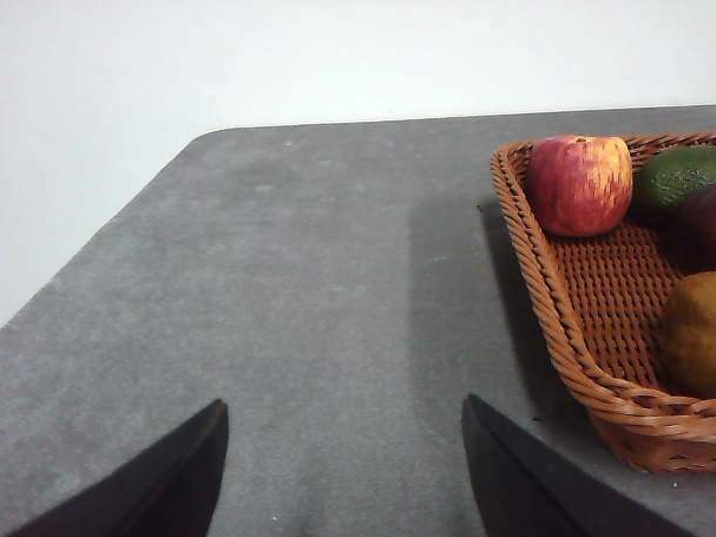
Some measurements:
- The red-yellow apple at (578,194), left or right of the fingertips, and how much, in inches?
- right by 6.0 in
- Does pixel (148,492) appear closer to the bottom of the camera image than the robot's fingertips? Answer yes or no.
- yes
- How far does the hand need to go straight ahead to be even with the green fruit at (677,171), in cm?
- ~26.3 cm
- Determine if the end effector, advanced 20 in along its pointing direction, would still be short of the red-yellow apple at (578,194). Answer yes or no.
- no
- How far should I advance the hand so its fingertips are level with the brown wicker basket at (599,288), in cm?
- ~20.9 cm
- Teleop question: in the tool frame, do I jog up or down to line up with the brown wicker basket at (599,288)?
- down
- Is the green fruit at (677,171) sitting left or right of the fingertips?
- right
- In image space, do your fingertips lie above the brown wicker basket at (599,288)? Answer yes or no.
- no
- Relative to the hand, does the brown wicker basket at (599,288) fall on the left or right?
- right
